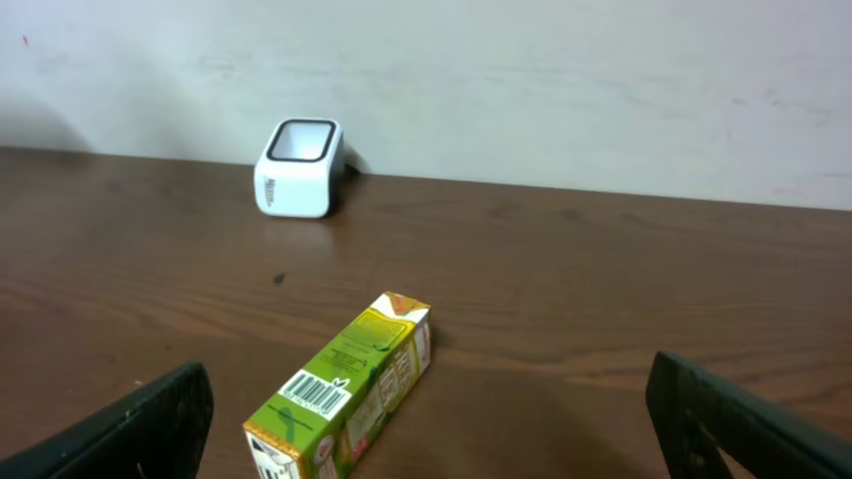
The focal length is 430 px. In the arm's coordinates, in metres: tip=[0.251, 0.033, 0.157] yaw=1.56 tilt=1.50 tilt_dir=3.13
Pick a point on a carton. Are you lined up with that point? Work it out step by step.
Carton: pixel (344, 393)
Spot straight below the gripper: below the image
Offset right in the image ≈ -0.042 m
Offset up in the image ≈ 0.094 m
Image right, in the arm's axes = (cos(yaw), sin(yaw)) = (cos(1.56), sin(1.56)) = (0.011, 1.000)
Image up, in the arm's axes = (-sin(yaw), cos(yaw)) = (-1.000, 0.011)
Move = offset right * image right + offset up * image up = -0.042 * (0.011, 1.000) + 0.094 * (-1.000, 0.011) = (-0.094, -0.041) m
Target = tip + move = (0.251, 0.033) + (-0.094, -0.041) = (0.157, -0.008) m
Length of the move = sqrt((-0.094)^2 + (-0.041)^2) = 0.103 m
Lined up (within 0.02 m)? 0.103 >= 0.02, so no
